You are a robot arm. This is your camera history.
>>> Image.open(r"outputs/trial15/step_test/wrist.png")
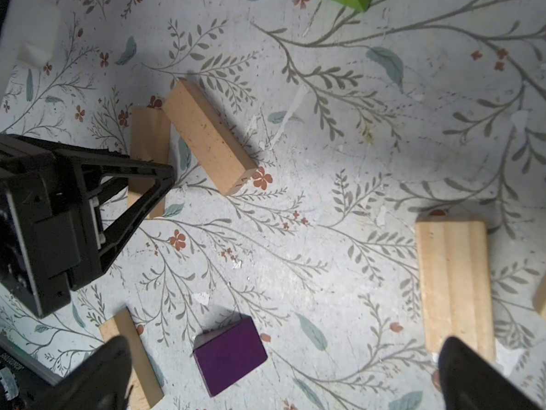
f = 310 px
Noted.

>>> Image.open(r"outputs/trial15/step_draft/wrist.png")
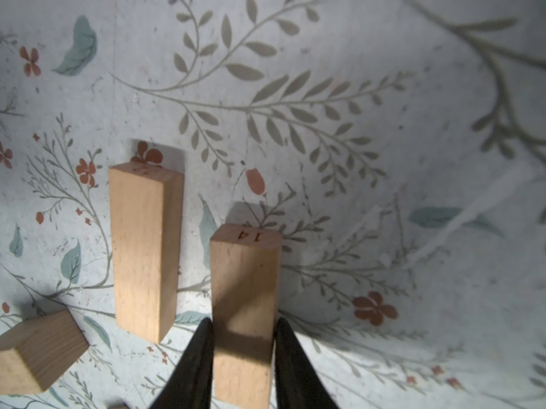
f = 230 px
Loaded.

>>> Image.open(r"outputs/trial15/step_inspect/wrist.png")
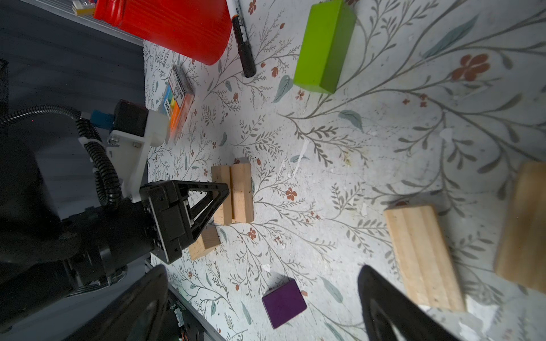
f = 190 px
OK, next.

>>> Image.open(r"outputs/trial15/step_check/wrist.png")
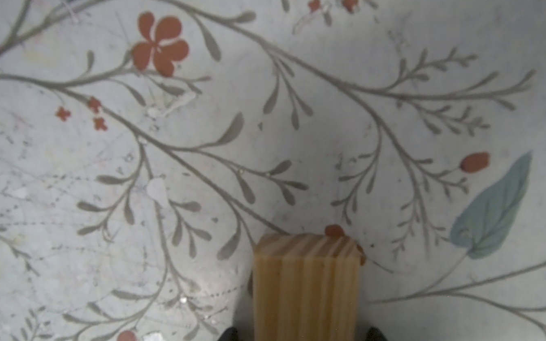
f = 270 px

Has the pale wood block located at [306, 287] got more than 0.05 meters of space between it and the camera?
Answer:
yes
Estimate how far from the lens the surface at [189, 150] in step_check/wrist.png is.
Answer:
It's roughly 0.085 meters from the lens.
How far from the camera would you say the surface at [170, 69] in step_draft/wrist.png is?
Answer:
Around 0.079 meters.
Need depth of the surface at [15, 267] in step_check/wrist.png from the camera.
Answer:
Estimated at 0.100 meters.
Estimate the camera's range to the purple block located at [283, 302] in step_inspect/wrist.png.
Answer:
About 0.207 meters from the camera.
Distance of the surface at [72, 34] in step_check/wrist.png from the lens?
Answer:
The surface at [72, 34] in step_check/wrist.png sits about 0.083 meters away.
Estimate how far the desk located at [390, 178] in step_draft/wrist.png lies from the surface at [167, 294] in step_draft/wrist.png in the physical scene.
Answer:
I get 0.098 meters.
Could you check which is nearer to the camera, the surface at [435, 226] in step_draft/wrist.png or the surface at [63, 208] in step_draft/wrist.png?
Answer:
the surface at [435, 226] in step_draft/wrist.png
